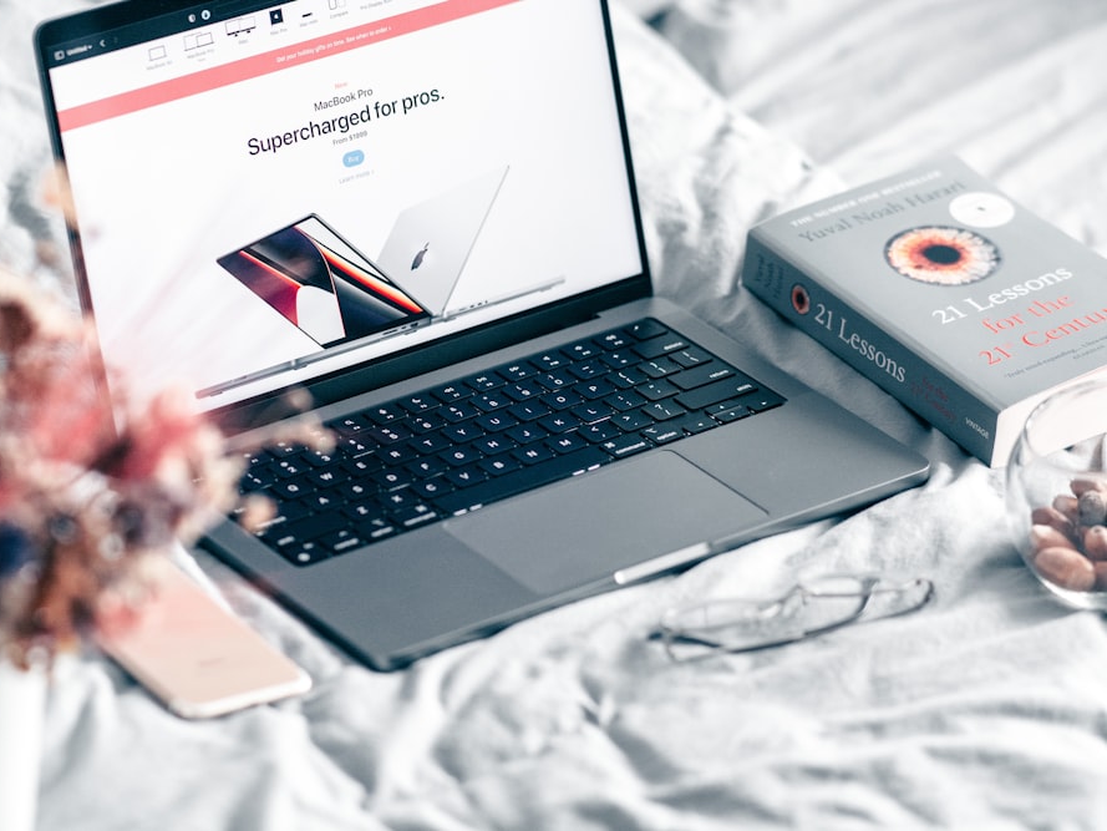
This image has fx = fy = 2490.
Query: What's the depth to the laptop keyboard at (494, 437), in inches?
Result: 46.6 in
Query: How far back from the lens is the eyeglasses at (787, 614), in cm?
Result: 107.1 cm
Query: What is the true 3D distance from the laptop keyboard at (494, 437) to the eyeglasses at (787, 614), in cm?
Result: 18.5 cm
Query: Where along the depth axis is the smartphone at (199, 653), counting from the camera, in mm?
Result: 1047 mm
